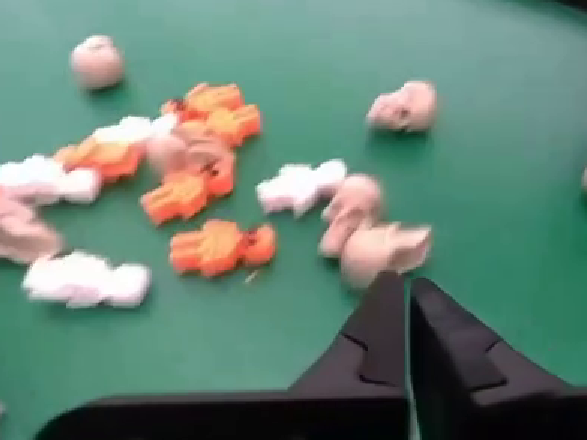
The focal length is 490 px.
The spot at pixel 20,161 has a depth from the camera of 223 mm.
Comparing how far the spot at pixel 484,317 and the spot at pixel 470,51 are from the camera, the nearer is the spot at pixel 484,317.
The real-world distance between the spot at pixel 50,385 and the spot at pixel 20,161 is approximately 109 mm.
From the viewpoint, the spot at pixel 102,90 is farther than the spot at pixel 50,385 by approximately 99 mm.
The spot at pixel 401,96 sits 216 mm from the camera.
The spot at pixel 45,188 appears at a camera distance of 199 mm.
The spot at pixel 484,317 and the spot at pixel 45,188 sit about 169 mm from each other.
